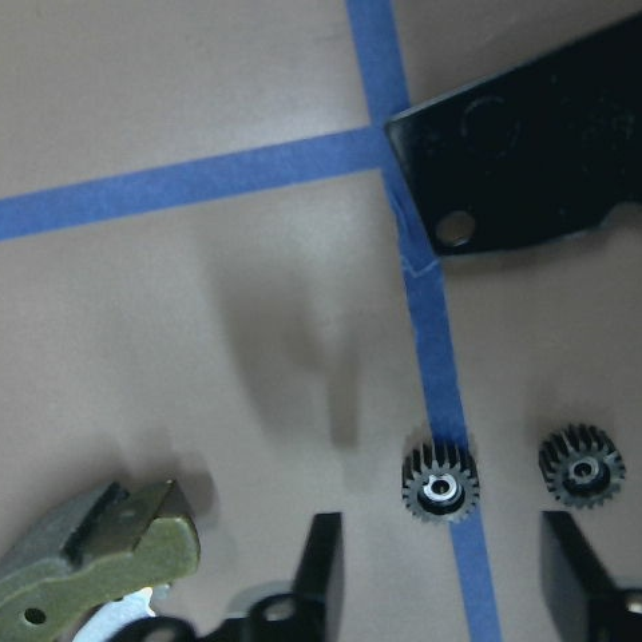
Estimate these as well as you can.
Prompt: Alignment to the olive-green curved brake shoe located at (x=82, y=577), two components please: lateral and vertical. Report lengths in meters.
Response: left: 0.097 m, down: 0.012 m

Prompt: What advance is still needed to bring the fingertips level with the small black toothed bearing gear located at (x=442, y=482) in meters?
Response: 0.016 m

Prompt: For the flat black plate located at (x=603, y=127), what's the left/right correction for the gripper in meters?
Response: right: 0.035 m

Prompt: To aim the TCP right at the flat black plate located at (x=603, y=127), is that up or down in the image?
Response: up

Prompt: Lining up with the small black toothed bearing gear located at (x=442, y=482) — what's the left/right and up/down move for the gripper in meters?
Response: right: 0.001 m, up: 0.011 m

